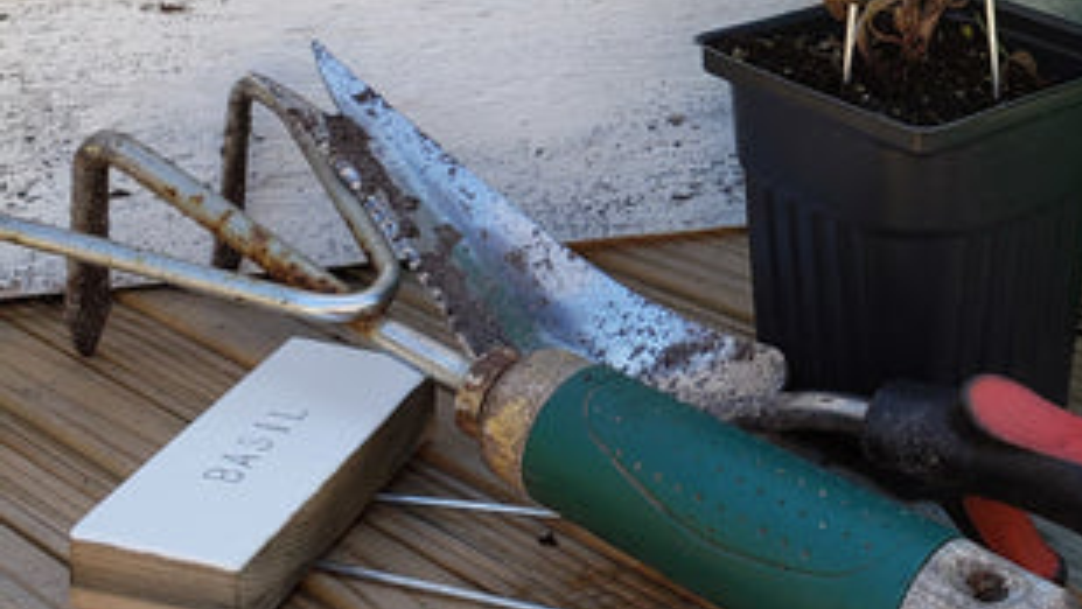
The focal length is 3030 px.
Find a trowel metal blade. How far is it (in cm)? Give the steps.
Position in the image: (533, 271)
Edge pixels: (313, 54), (754, 411)
Span in pixels = sqrt((754 - 313)^2 + (411 - 54)^2) = 567 px
True span ≈ 12.6 cm
Distance = focal length * true span / span in pixels = 3030 * 12.6 / 567 = 67.3 cm
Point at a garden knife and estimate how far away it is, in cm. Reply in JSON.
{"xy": [1066, 481], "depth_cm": 58.2}
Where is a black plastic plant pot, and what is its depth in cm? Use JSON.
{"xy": [926, 215], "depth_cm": 63.6}
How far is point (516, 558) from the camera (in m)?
0.62
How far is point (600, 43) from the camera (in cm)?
76.9
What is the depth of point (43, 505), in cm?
63.8
